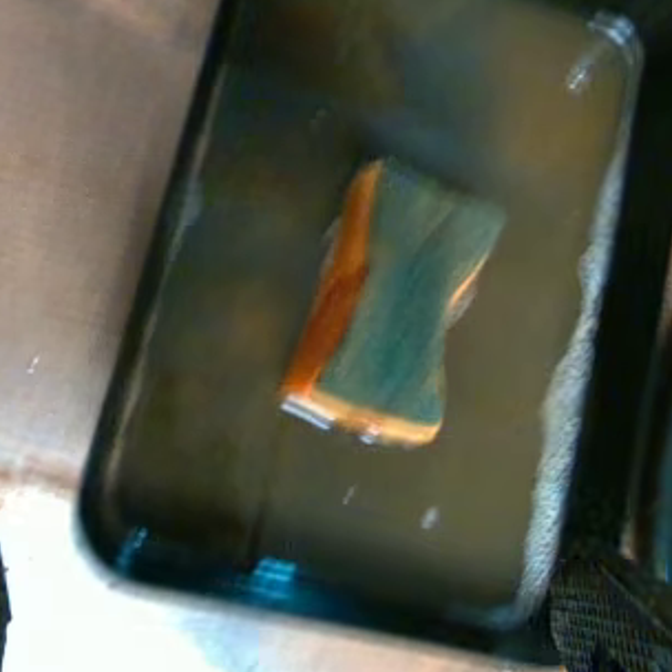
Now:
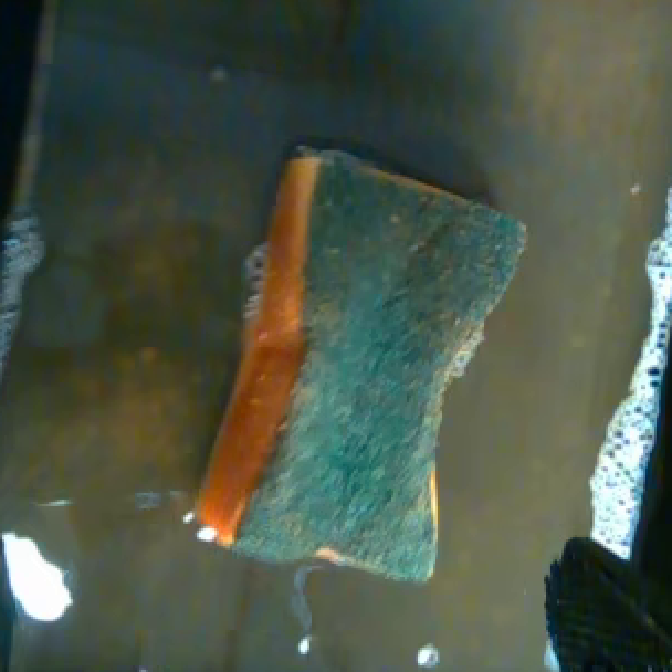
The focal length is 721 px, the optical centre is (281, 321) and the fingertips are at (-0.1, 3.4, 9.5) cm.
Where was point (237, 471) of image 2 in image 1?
[315, 352]
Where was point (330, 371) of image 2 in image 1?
[379, 291]
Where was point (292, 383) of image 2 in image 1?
[355, 296]
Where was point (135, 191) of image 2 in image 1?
[262, 177]
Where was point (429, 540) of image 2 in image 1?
[435, 407]
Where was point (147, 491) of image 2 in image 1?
[248, 373]
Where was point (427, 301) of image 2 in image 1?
[442, 256]
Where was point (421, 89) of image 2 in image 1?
[443, 140]
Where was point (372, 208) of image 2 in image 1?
[412, 193]
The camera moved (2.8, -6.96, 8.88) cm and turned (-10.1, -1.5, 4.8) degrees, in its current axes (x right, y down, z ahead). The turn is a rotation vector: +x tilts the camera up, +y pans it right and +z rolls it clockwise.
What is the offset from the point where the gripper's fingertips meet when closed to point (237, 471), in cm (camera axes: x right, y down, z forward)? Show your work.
Match in image 1: (315, 352)
Lens distortion: small
Without the rotation = (315, 352) rotated by (10.1, 1.5, -4.8) degrees = (331, 221)
Shift in y = 221 - 471 = -250 px
Pixels from centre = 221 - 321 = -100 px
Depth = (focal length * move down - pixels from centre * move ahead) / shift = (721 * (-6.96) - (-100) * 8.88) / (-250) = (-5018.16 - (-888)) / (-250) = -4130.16 / (-250) = 16.5 cm
Right of the camera = (x - centre x) * depth / focal length = (237 - 281) * 16.5 / 721 = -1.0 cm
Down from the camera = (y - centre y) * depth / focal length = (471 - 321) * 16.5 / 721 = 3.4 cm
From the fingertips = (right, down, depth) - fingertips = (-1.0, 3.4, 16.5) - (-0.1, 3.4, 9.5) = (-0.9, 0.0, 7.0) cm
Between the fingers? no
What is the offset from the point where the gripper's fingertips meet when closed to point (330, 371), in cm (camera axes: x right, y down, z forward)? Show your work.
Match in image 1: (379, 291)
Lens distortion: small
Without the rotation = (379, 291) rotated by (10.1, 1.5, -4.8) degrees = (393, 152)
Shift in y = 152 - 371 = -219 px
Pixels from centre = 152 - 321 = -169 px
Depth = (focal length * move down - pixels from centre * move ahead) / shift = (721 * (-6.96) - (-169) * 8.88) / (-219) = (-5018.16 - (-1500.72)) / (-219) = -3517.44 / (-219) = 16.1 cm
Right of the camera = (x - centre x) * depth / focal length = (330 - 281) * 16.1 / 721 = 1.1 cm
Down from the camera = (y - centre y) * depth / focal length = (371 - 321) * 16.1 / 721 = 1.1 cm
From the fingertips = (right, down, depth) - fingertips = (1.1, 1.1, 16.1) - (-0.1, 3.4, 9.5) = (1.2, -2.3, 6.6) cm
Between the fingers? no
